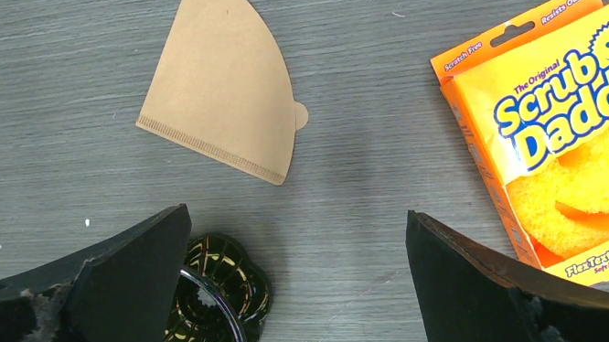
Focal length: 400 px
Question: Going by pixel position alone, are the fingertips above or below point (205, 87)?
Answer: The fingertips appear below point (205, 87) in the photo.

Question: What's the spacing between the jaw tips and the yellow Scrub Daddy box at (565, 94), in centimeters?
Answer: Around 16.0 cm to the yellow Scrub Daddy box at (565, 94).

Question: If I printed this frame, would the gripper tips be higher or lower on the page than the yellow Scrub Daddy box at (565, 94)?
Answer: In the frame, the gripper tips appear lower than the yellow Scrub Daddy box at (565, 94).

